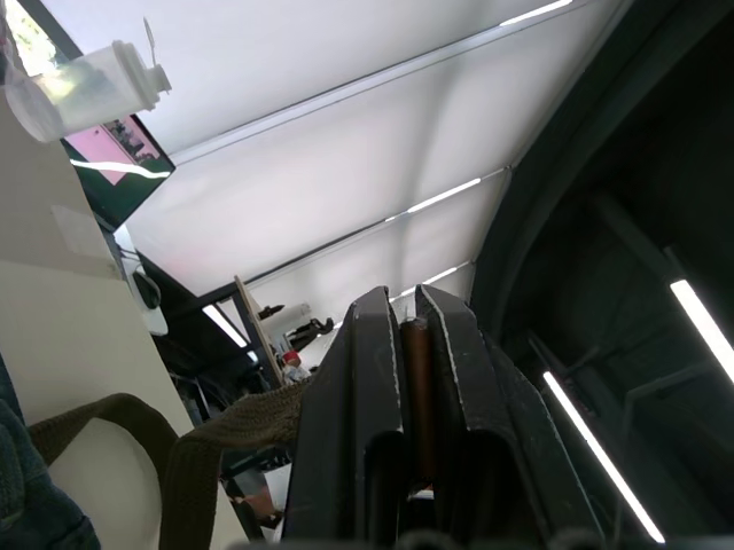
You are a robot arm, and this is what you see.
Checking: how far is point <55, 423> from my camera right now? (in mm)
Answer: 268 mm.
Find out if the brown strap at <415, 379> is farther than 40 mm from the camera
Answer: Yes.
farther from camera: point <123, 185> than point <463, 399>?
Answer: Yes.
